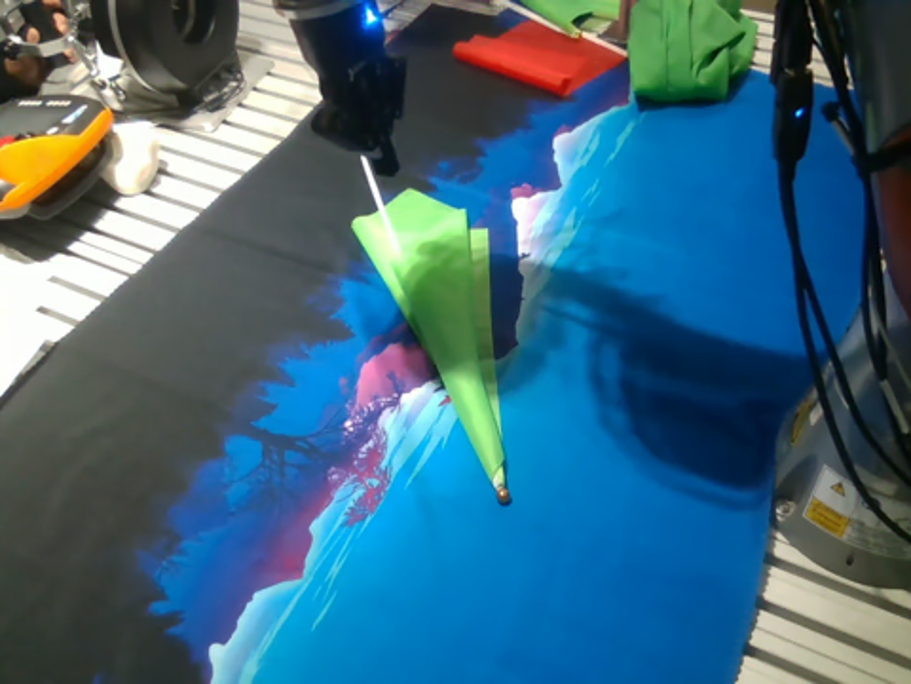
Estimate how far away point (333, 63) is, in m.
0.72
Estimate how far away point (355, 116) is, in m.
0.78
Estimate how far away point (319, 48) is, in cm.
71.3
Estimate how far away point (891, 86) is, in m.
0.49
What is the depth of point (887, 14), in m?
0.47
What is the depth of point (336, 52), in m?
0.71
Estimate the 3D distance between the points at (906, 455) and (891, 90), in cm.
29.6
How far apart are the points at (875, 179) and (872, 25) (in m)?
0.09
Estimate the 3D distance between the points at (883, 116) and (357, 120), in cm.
45.1
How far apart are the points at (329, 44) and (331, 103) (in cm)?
5.1
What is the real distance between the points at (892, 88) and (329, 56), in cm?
43.5
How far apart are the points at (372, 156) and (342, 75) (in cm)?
8.9
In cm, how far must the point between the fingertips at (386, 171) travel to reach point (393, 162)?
1.3
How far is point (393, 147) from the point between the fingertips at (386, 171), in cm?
2.7
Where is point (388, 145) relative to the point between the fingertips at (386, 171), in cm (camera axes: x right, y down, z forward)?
0.4, -2.1, -2.0
